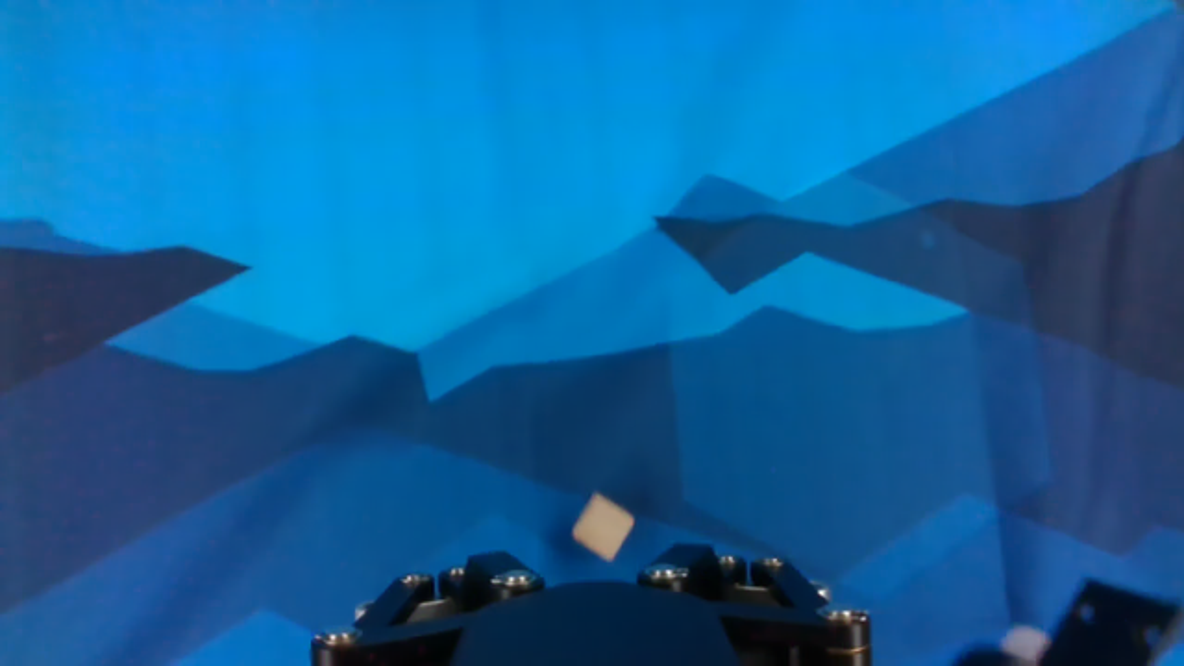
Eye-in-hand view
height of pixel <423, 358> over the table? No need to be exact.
0 cm.

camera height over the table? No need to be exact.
37 cm.

